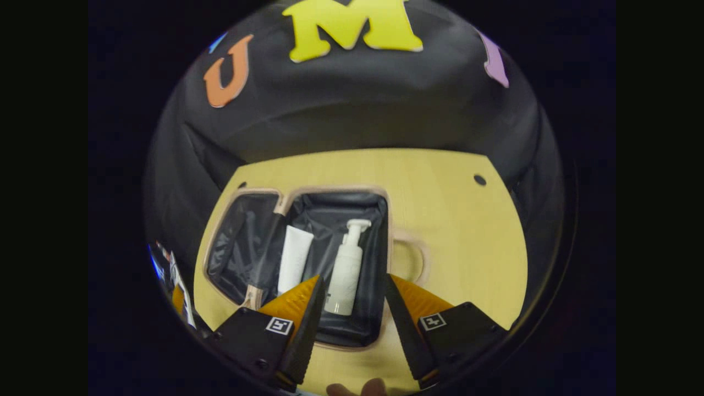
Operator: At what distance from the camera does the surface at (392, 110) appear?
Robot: 17.7 inches.
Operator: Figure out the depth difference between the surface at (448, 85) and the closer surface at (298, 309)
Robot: 9.8 inches.
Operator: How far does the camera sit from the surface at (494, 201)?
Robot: 15.3 inches.
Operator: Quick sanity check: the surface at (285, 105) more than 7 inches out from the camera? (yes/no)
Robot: Yes.
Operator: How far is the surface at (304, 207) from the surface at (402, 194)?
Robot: 9.6 inches.
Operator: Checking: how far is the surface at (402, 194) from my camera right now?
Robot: 17.0 inches.
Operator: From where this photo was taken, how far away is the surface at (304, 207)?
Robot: 15.7 inches.
